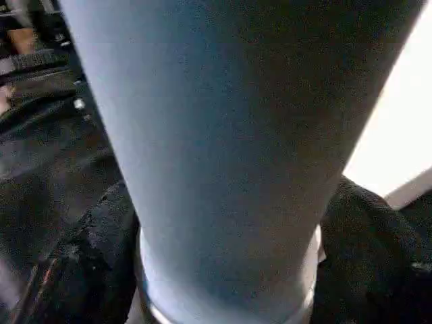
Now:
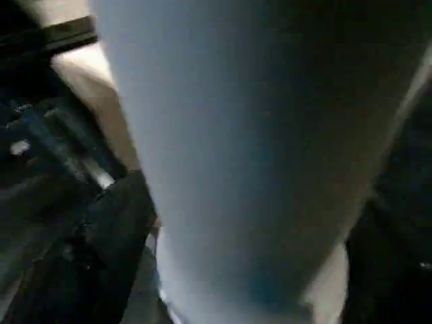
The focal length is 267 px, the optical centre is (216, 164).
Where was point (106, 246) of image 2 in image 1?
on the gripper
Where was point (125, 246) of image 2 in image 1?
on the gripper
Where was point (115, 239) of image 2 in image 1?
on the gripper
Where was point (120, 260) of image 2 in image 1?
on the gripper
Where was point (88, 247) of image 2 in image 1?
on the gripper
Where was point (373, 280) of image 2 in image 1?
on the gripper
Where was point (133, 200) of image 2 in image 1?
on the gripper
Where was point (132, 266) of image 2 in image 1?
on the gripper
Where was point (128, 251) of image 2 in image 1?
on the gripper
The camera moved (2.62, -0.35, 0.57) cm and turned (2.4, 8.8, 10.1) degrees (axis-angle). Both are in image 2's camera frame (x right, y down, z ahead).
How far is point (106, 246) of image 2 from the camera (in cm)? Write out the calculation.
Match in image 1: it moves with the camera, so can't triangulate
Estimated depth ≈ 6.5 cm
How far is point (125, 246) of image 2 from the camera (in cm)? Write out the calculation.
Match in image 1: it moves with the camera, so can't triangulate
Estimated depth ≈ 7.0 cm
